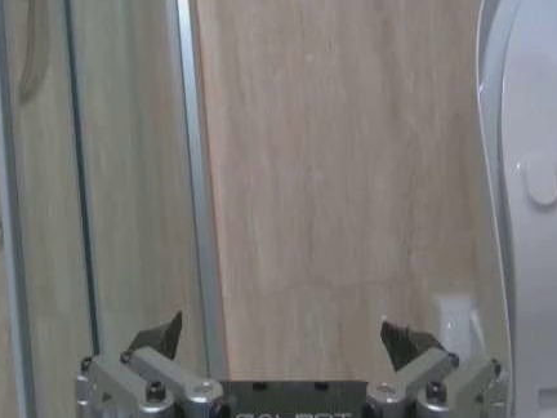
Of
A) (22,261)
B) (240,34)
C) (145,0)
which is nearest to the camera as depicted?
(22,261)

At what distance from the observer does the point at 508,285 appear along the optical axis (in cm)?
40.3

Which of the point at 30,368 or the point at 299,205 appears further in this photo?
the point at 299,205

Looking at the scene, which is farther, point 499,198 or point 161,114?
point 161,114

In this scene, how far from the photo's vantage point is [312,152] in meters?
0.775

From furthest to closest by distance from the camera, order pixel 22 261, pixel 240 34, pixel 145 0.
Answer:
pixel 240 34 → pixel 145 0 → pixel 22 261

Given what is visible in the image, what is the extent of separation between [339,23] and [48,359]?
0.633 m

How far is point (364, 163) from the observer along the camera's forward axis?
29.96 inches

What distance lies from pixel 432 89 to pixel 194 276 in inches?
19.65

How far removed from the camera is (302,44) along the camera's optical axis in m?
0.790

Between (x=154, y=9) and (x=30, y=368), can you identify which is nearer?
(x=30, y=368)

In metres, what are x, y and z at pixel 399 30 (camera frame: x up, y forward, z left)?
(0.245, 0.767, -0.219)

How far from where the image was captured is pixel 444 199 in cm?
74.0

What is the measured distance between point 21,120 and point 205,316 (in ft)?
1.574

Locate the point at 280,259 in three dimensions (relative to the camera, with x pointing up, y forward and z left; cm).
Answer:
(-6.9, 76.9, -0.1)

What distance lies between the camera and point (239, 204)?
2.577 ft

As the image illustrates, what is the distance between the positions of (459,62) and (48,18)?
652 millimetres

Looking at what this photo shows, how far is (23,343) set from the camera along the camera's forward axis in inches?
14.14

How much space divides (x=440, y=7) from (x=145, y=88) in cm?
53.0

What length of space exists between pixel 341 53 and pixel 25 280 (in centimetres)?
59.9

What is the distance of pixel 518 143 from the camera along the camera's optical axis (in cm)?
43.4

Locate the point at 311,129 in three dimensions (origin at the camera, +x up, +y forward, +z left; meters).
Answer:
(0.111, 0.778, -0.059)

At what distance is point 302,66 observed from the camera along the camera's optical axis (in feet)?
2.583
